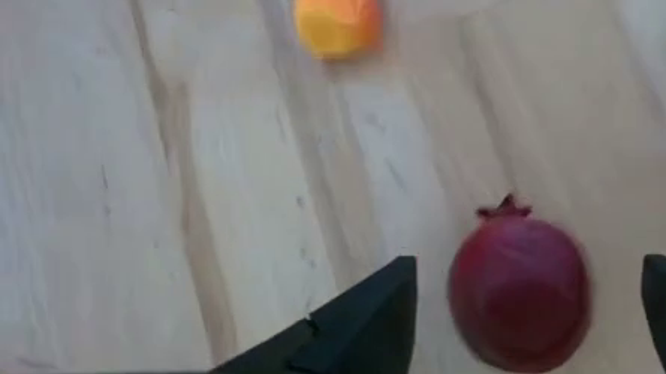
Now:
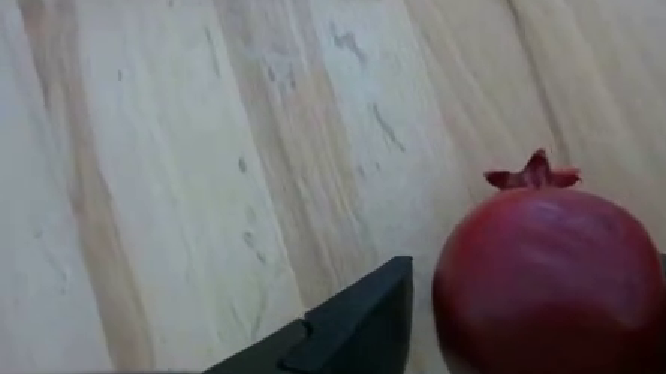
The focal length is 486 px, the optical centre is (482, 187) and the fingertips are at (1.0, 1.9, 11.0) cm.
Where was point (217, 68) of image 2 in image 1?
[284, 135]
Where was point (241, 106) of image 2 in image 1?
[299, 161]
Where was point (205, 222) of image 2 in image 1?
[273, 240]
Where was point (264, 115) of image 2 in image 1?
[314, 168]
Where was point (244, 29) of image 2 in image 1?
[303, 110]
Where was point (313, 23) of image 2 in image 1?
[349, 107]
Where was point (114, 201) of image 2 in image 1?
[210, 224]
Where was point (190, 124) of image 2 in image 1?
[264, 174]
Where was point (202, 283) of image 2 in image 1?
[270, 282]
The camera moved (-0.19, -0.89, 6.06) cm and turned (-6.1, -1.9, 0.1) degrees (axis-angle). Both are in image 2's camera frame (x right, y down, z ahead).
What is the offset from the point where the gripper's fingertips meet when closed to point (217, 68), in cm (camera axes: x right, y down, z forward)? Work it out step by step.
Match in image 1: (284, 135)
Lens distortion: small
With the camera's turn undone = (284, 135) rotated by (6.1, 1.9, -0.1) degrees = (299, 83)
Parallax in x = 299 - 217 = 82 px
Pixels from centre = 299 - 482 = -183 px
Depth = (focal length × move right - pixels from centre × move ahead) / parallax = (486 × (-0.19) - (-183) × 6.06) / 82 = (-92.34 - (-1108.98)) / 82 = 1016.64 / 82 = 12.4 cm
Right of the camera = (x - centre x) × depth / focal length = (217 - 482) × 12.4 / 486 = -6.8 cm
Down from the camera = (y - centre y) × depth / focal length = (68 - 187) × 12.4 / 486 = -3.0 cm
Offset = (right, down, depth) - fingertips = (-6.8, -3.0, 12.4) - (1.0, 1.9, 11.0) = (-7.8, -4.9, 1.4) cm
Is that point where the fingertips would close? no
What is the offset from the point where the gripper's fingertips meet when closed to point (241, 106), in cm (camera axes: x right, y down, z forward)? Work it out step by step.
Match in image 1: (299, 161)
Lens distortion: small
With the camera's turn undone = (299, 161) rotated by (6.1, 1.9, -0.1) degrees = (315, 110)
Parallax in x = 315 - 241 = 74 px
Pixels from centre = 315 - 482 = -167 px
Depth = (focal length × move right - pixels from centre × move ahead) / parallax = (486 × (-0.19) - (-167) × 6.06) / 74 = (-92.34 - (-1012.02)) / 74 = 919.68 / 74 = 12.4 cm
Right of the camera = (x - centre x) × depth / focal length = (241 - 482) × 12.4 / 486 = -6.1 cm
Down from the camera = (y - centre y) × depth / focal length = (106 - 187) × 12.4 / 486 = -2.1 cm
Offset = (right, down, depth) - fingertips = (-6.1, -2.1, 12.4) - (1.0, 1.9, 11.0) = (-7.1, -4.0, 1.4) cm
Is that point where the fingertips would close? no
